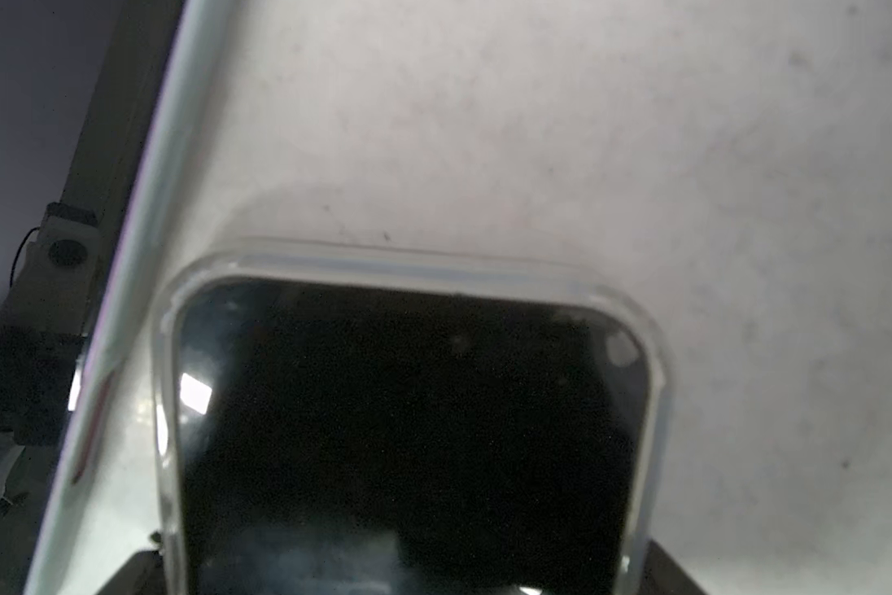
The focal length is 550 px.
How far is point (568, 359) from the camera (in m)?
0.076
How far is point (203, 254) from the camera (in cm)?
8.8
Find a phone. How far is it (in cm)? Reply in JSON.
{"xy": [416, 411], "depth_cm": 7.8}
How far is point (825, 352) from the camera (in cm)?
8.9
